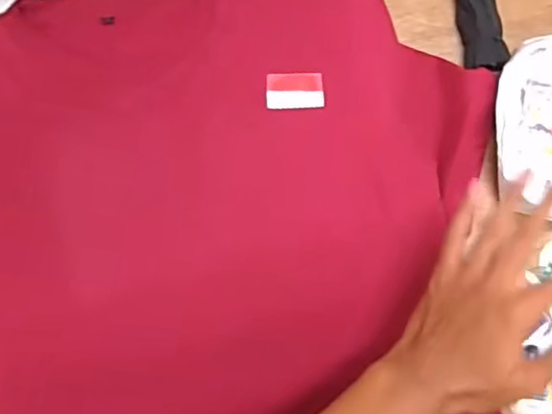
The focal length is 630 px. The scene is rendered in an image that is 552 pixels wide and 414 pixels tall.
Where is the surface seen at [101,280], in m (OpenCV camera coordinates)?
(-0.159, 0.066, 0.611)

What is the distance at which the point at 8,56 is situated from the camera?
0.597 meters

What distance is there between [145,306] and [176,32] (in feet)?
0.856

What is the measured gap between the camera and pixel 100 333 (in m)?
0.611

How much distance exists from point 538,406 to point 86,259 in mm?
467

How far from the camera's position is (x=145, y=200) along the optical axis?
2.018 ft

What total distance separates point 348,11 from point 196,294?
311 mm

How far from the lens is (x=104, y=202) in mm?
601

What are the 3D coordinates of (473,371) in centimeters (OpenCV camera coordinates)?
(13.5, 11.1, 42.2)

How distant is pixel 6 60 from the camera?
1.955ft

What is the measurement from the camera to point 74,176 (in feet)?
1.927

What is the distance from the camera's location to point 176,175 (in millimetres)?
617

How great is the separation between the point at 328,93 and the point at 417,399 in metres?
0.284

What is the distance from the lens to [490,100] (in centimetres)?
63.8

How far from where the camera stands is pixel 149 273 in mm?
626

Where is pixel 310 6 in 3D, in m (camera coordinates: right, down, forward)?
(0.034, -0.190, 0.587)

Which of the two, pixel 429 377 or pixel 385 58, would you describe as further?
pixel 385 58

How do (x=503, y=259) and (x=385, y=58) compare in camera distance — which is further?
(x=385, y=58)

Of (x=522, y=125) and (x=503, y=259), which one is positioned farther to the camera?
(x=522, y=125)

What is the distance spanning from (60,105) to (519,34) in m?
0.471

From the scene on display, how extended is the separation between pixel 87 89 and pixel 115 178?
84 mm
